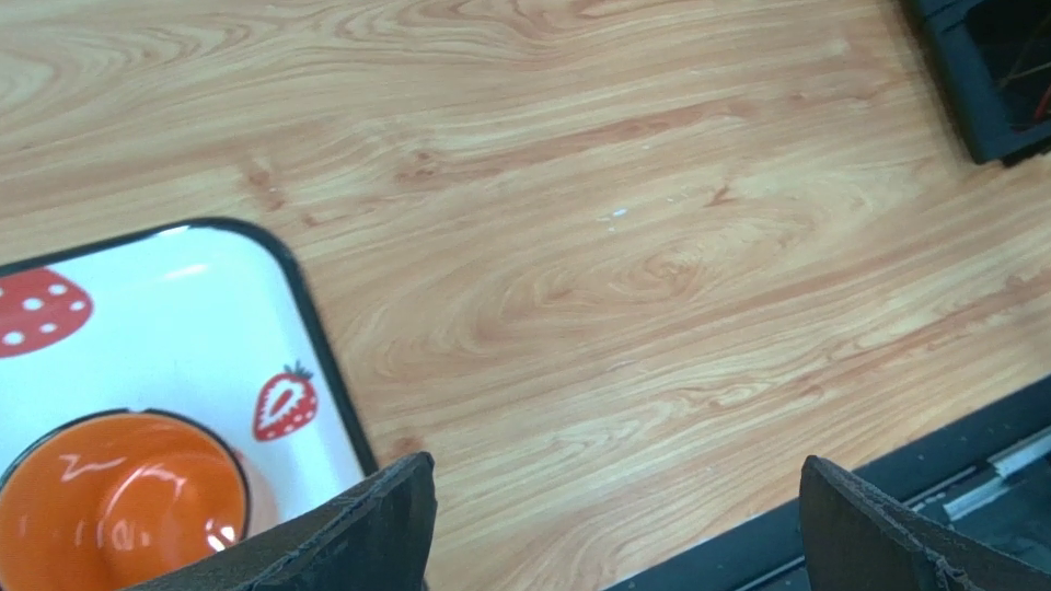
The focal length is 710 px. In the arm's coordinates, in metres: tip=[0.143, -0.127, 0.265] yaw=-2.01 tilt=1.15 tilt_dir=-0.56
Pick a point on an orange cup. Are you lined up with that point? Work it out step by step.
Orange cup: at (116, 510)
Going straight down, the gripper lands at: (493, 534)
Gap right in the picture ≈ -0.180 m
Gap up in the picture ≈ 0.004 m
Picture right, in the arm's axes = (cos(yaw), sin(yaw)) = (cos(-2.01), sin(-2.01)) = (-0.425, -0.905)
Picture up, in the arm's axes = (-sin(yaw), cos(yaw)) = (0.905, -0.425)
Move = gap right × picture right + gap up × picture up = -0.180 × (-0.425, -0.905) + 0.004 × (0.905, -0.425) = (0.080, 0.161) m
Target = tip + move = (0.143, -0.127) + (0.080, 0.161) = (0.223, 0.034) m
Distance to move = √(0.080² + 0.161²) = 0.180 m
Lined up (within 0.02 m)? 0.180 ≥ 0.02, so no
